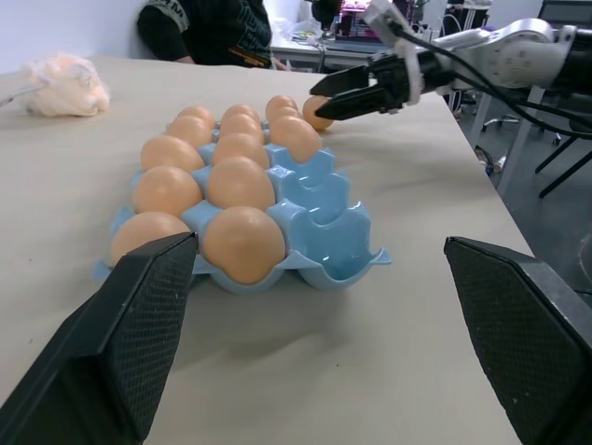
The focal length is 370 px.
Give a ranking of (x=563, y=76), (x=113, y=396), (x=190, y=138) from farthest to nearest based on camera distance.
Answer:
(x=563, y=76) → (x=190, y=138) → (x=113, y=396)

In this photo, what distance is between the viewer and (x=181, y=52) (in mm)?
975

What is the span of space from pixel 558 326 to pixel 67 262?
9.43 inches

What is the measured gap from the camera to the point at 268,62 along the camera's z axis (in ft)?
4.002

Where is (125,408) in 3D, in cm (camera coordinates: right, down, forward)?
(-2.9, 3.2, 6.2)

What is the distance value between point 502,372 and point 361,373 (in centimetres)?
9.1

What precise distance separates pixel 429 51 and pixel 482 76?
58mm

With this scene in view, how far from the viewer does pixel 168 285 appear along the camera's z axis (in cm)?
8.2

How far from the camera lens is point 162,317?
3.04 inches

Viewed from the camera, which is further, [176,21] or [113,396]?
[176,21]

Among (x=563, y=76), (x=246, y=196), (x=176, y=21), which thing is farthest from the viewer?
(x=176, y=21)

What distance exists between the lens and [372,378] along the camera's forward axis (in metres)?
0.158

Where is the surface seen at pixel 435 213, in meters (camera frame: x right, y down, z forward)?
(0.111, -0.007, 0.290)

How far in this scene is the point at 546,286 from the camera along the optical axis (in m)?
0.068

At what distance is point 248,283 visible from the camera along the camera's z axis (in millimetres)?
176

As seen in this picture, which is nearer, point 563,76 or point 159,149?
point 159,149

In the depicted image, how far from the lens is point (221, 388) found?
150 mm

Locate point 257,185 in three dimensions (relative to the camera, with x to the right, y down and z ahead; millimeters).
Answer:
(-22, -21, 212)

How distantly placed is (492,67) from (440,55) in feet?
0.167

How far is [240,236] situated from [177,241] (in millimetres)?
80

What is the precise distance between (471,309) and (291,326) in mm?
107

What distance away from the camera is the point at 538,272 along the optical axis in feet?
0.236

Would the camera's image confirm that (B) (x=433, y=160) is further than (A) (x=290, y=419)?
Yes
